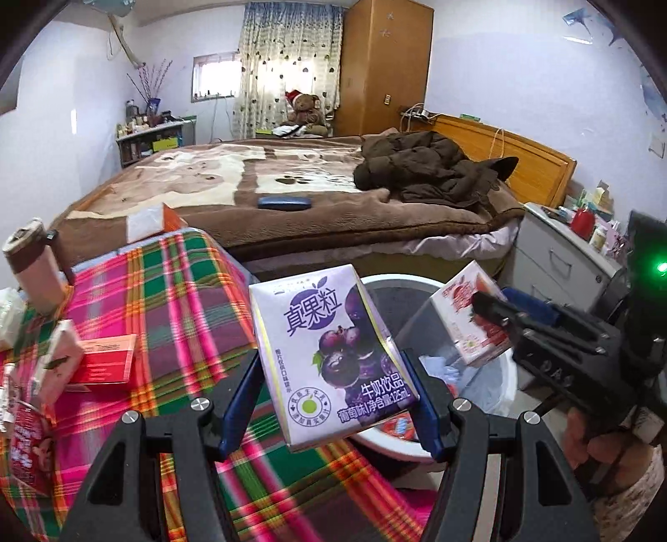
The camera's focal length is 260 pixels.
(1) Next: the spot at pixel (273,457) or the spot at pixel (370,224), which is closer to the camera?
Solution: the spot at pixel (273,457)
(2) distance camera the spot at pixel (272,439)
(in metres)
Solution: 0.17 metres
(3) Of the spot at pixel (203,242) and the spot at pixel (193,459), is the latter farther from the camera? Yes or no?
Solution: no
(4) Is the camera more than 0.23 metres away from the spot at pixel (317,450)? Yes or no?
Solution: no
